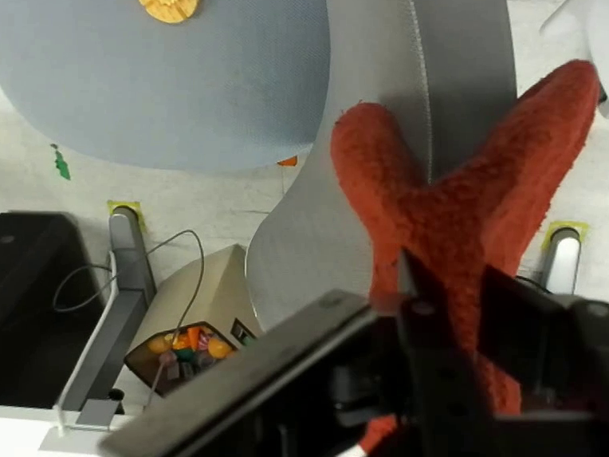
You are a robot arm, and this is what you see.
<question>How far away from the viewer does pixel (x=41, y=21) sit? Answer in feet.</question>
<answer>2.5 ft</answer>
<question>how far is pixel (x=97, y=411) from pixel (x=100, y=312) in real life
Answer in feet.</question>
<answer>2.3 ft</answer>
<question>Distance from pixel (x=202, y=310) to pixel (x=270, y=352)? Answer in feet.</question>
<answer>4.1 ft</answer>
